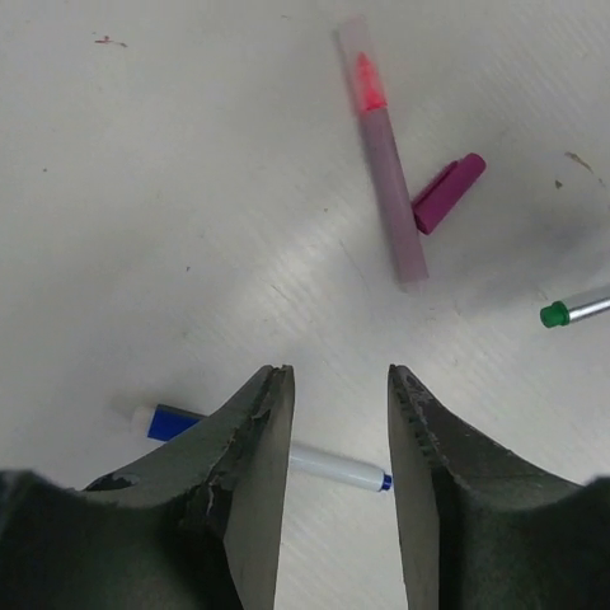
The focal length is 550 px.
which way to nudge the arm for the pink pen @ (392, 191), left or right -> Right
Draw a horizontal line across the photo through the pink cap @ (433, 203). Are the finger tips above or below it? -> Below
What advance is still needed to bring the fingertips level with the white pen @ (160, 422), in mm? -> About 21 millimetres
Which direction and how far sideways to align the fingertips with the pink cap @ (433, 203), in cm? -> 3.9 centimetres right
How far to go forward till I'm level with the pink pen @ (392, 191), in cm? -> About 10.9 centimetres
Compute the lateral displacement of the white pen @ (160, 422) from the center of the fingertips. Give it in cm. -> 7.1 centimetres left
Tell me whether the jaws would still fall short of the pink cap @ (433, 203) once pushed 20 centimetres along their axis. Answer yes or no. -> No
